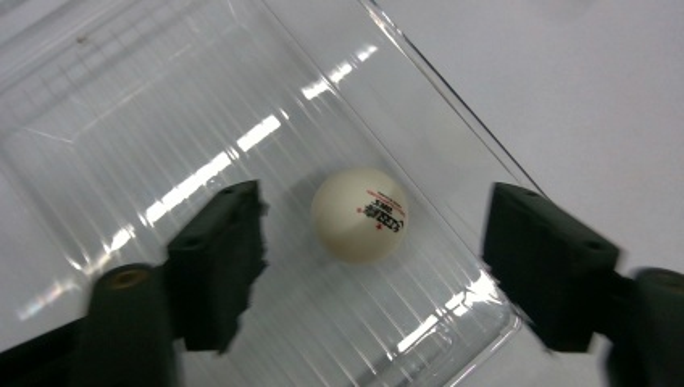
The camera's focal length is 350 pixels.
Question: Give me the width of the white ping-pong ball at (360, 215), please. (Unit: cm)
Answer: That'd be about 3.7 centimetres.

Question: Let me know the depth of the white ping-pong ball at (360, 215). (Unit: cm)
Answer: Depth: 12.6 centimetres.

